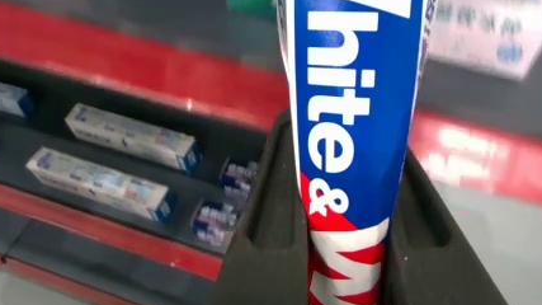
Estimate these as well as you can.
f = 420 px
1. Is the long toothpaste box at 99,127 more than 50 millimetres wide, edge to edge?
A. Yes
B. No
A
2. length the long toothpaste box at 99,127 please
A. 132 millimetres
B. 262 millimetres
B
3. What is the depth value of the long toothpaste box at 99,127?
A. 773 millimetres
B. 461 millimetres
A
